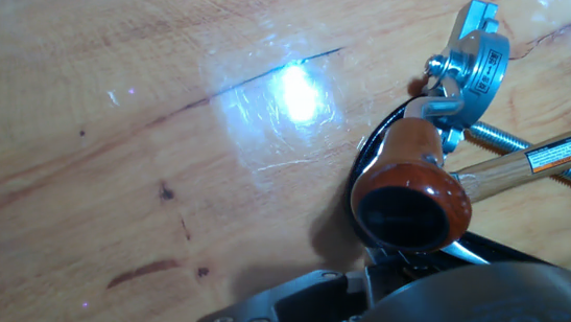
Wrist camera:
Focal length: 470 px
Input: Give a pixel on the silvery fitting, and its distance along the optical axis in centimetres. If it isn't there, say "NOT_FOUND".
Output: (474,59), 33 cm
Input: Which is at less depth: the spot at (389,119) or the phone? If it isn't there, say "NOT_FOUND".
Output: NOT_FOUND
